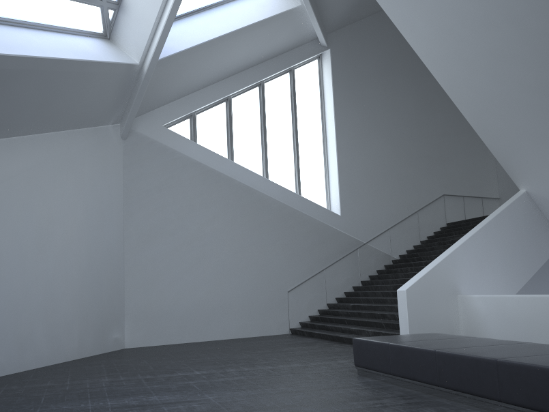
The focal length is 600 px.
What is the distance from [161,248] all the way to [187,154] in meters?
2.85

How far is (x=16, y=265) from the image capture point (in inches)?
455

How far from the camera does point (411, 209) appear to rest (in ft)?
73.2

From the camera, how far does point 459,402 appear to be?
7160 mm

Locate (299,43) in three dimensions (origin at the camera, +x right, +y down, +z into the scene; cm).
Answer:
(84, -542, 2022)

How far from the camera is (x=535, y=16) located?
10393mm

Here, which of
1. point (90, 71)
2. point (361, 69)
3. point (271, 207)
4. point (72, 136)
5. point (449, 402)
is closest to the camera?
point (449, 402)

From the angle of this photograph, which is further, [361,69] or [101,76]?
[361,69]

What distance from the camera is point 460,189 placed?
24.0m

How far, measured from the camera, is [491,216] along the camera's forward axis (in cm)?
1518

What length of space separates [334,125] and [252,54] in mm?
4022

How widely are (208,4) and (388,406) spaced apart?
12965mm

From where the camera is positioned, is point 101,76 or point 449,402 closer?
point 449,402

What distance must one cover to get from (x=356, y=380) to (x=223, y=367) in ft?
9.79

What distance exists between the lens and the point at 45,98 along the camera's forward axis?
12032 millimetres

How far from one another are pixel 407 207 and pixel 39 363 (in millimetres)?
14286

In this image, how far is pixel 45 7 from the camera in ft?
38.9

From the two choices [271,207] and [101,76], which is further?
[271,207]

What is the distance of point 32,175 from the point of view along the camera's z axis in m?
12.3

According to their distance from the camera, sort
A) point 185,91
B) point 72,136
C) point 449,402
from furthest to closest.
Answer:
point 185,91, point 72,136, point 449,402

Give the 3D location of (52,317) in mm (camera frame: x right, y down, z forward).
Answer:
(-4688, 2351, 12584)

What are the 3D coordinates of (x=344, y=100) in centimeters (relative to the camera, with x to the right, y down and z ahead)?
(242, -367, 2116)

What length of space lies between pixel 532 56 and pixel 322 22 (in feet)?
32.2
